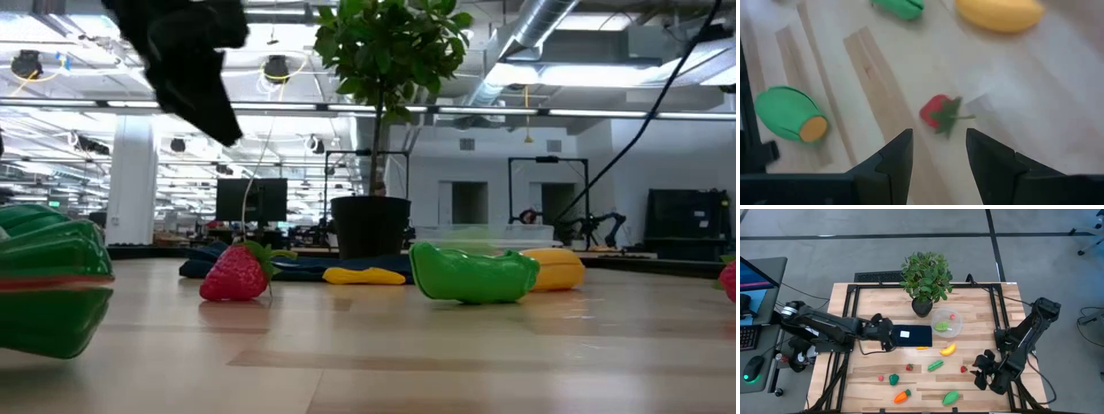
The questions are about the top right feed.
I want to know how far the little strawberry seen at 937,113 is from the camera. 16.6 cm
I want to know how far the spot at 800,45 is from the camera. 25.0 cm
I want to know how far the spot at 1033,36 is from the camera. 19.3 cm
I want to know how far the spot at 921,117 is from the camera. 19.0 cm
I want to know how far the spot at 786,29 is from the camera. 26.3 cm
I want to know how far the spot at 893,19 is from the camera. 23.2 cm
